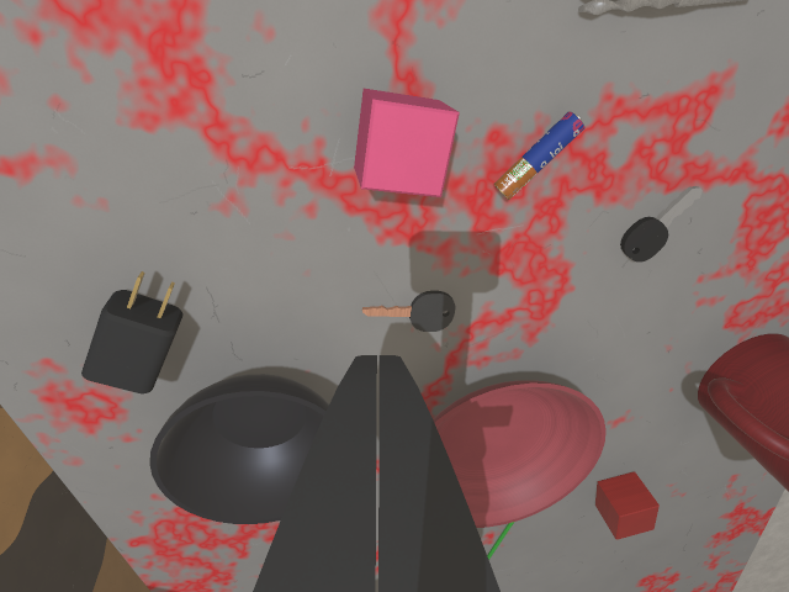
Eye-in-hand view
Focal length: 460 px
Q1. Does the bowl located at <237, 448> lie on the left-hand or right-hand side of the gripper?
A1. left

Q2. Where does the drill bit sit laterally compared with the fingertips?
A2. right by 10.5 cm

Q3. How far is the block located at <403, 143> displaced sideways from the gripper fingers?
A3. right by 1.0 cm

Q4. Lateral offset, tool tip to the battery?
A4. right by 7.2 cm

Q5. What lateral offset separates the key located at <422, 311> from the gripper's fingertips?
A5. right by 2.2 cm

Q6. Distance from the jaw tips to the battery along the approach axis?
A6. 9.1 cm

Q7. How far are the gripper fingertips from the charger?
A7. 11.8 cm

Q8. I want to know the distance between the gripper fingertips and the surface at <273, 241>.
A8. 9.2 cm

